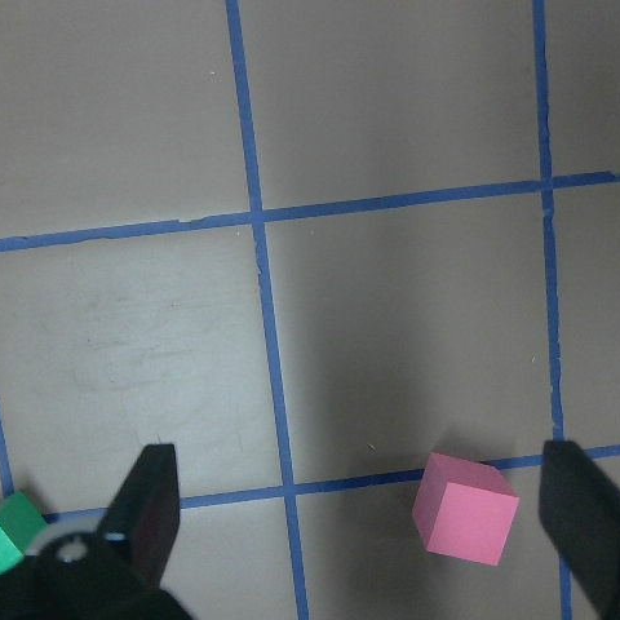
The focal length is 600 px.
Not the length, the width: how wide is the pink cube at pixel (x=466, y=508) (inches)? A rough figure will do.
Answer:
About 3 in, judging by the image.
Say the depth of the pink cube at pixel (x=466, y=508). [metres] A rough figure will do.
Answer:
Approximately 0.47 m.
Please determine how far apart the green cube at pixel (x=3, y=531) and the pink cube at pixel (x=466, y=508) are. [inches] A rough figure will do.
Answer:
I get 14 in.
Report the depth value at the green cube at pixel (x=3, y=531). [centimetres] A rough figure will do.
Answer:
That's 47 cm.
